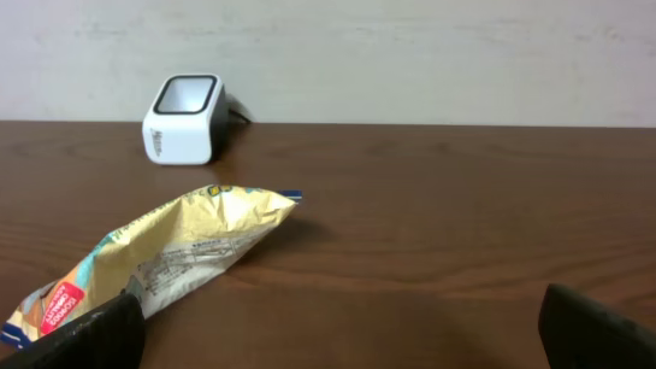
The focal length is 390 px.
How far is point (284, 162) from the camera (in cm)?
50.9
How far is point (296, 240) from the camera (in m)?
0.375
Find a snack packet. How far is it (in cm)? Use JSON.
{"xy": [159, 257], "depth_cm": 28.0}
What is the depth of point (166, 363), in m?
0.268
